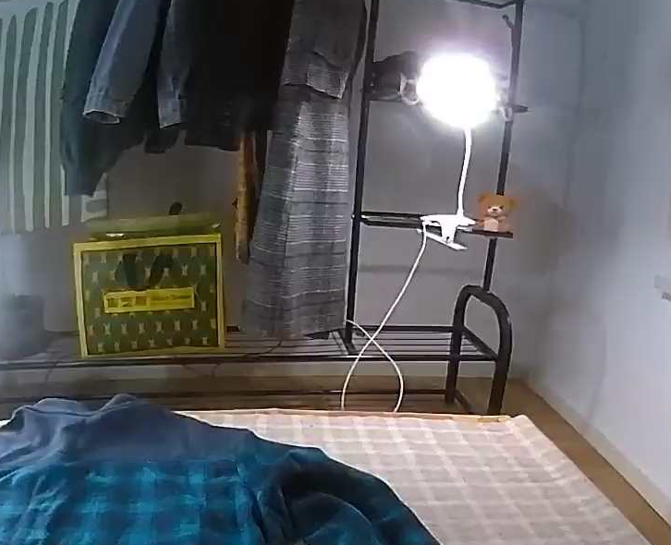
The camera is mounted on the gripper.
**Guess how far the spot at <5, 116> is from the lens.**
Approximately 115.8 cm

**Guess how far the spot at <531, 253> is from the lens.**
Approximately 176.1 cm

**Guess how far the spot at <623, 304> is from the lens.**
Approximately 138.0 cm

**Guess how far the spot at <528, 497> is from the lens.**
Approximately 64.6 cm

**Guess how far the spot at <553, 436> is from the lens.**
Approximately 151.1 cm

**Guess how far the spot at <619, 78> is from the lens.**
Approximately 139.5 cm

